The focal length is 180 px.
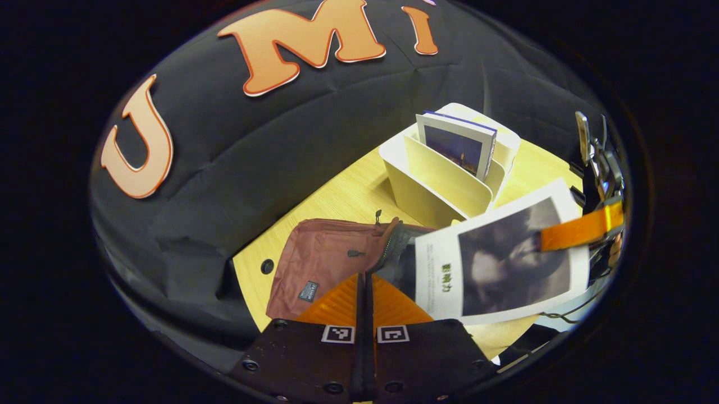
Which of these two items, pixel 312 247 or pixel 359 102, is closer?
pixel 312 247

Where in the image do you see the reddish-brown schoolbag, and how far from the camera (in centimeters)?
[325,258], 35.3 centimeters

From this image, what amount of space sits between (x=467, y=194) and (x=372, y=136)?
1.267 feet

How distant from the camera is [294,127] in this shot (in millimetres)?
359

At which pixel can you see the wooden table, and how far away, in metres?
(337, 196), 0.563 metres

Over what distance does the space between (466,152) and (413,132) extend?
0.154 metres

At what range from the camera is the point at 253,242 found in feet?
1.733

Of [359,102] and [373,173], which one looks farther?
[373,173]

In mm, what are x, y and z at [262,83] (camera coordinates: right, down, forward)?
(-183, -265, 224)

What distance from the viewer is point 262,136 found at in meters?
0.319

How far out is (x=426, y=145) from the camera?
1.220 ft

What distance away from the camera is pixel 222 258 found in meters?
0.470

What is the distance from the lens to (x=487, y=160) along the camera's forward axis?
0.249m

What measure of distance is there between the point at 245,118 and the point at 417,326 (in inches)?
16.25

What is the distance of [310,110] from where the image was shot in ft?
1.151

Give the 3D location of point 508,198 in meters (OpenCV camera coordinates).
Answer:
(0.424, -0.026, 0.377)

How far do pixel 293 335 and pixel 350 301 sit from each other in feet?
0.160

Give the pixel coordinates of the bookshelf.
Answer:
[444, 188]

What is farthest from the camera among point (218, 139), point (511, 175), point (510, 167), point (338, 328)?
point (511, 175)

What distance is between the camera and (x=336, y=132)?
1.503ft
